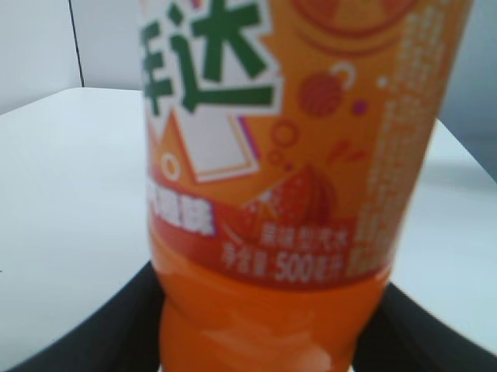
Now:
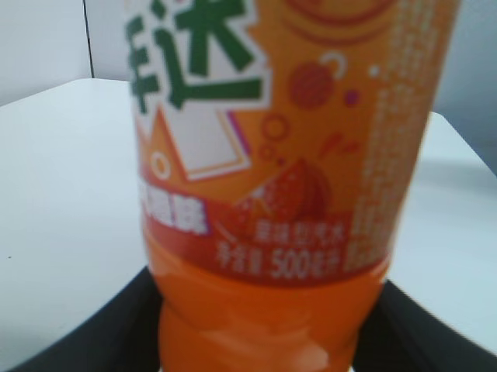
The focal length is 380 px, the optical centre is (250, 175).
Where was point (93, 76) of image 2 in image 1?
[84, 86]
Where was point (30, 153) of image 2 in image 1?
[23, 162]
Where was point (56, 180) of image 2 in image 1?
[50, 188]
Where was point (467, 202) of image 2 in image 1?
[464, 201]
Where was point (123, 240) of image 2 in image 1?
[121, 246]
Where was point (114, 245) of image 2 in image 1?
[113, 251]
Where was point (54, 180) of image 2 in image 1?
[49, 188]
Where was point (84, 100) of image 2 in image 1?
[76, 108]
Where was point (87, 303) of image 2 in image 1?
[87, 310]
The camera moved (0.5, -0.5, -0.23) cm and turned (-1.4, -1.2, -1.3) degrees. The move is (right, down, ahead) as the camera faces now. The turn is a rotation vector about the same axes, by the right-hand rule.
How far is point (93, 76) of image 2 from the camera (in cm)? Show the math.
Same point in image 1: (84, 86)
Lens distortion: small
Without the rotation = (84, 86) rotated by (1.4, 1.2, 1.3) degrees = (95, 73)
Disparity in y = 73 - 76 = -3 px, too small to triangulate
Estimated depth ≈ 62.5 cm
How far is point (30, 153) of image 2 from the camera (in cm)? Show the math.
Same point in image 1: (23, 162)
Lens distortion: small
Without the rotation = (23, 162) rotated by (1.4, 1.2, 1.3) degrees = (34, 148)
Disparity in y = 148 - 153 = -5 px, too small to triangulate
Estimated depth ≈ 32.9 cm
